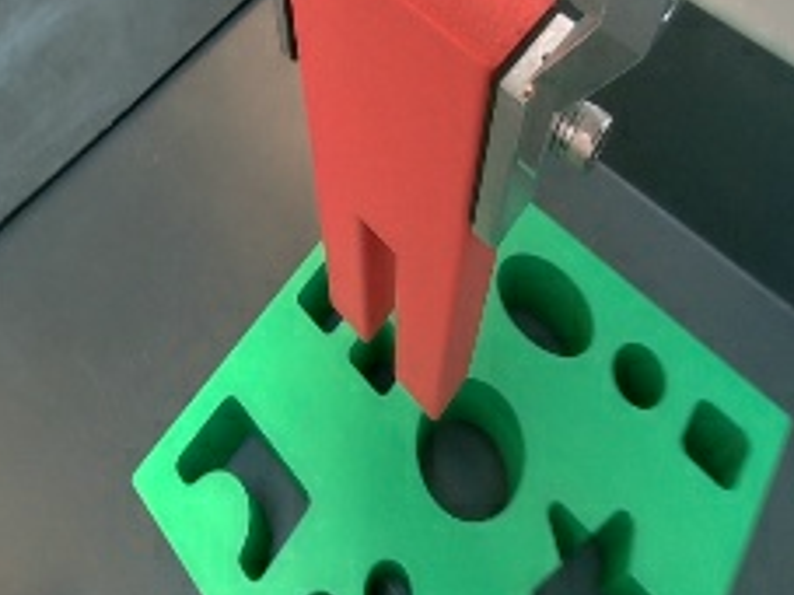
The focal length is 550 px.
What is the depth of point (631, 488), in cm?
24.9
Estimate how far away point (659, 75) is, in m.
0.331
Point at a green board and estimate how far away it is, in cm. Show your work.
Pixel: (596, 435)
Endpoints: (162, 440), (785, 440)
Span in pixels = 785 - 162 = 623 px
Physical span: about 29.8 cm
Depth = focal length * physical span / span in pixels = 550 * 29.8 / 623 = 26.3 cm
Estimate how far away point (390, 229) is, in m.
0.165
